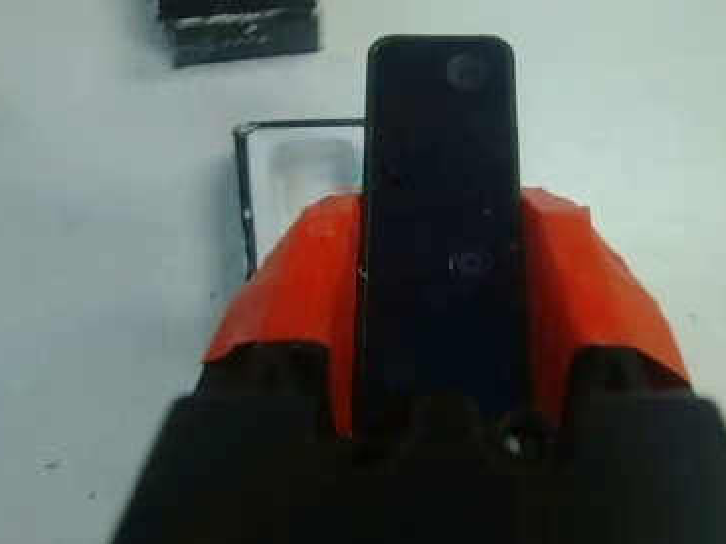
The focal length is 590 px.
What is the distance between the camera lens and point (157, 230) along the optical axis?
8.28 inches

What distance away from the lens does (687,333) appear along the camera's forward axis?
220 millimetres

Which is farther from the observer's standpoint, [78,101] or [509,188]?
[78,101]

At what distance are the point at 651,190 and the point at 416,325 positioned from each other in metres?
0.177

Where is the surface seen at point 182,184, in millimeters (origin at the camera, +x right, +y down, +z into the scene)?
(-62, -31, 215)

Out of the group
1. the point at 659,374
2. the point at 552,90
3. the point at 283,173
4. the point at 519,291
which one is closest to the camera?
the point at 659,374

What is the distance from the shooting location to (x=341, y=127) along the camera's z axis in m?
0.203

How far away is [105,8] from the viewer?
227mm

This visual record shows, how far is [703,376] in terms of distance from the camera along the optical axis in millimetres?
217

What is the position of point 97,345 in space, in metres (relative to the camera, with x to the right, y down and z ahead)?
(-0.084, 0.023, 0.200)

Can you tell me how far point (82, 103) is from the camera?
0.218m

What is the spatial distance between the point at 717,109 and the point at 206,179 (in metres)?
0.218

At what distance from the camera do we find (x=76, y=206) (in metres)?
0.210

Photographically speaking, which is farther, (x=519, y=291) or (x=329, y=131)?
(x=329, y=131)

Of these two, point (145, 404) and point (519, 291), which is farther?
point (145, 404)

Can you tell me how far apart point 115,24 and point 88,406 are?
0.136 meters

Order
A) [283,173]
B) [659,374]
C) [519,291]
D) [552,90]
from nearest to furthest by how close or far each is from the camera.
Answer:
[659,374], [519,291], [283,173], [552,90]

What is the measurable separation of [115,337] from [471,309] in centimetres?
14.1

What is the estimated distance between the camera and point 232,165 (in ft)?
0.715

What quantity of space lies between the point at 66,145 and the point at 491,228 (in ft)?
0.556

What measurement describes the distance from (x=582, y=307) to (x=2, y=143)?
0.207 m

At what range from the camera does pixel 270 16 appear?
0.678ft

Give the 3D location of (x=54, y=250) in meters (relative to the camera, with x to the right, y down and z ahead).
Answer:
(-0.100, -0.007, 0.206)
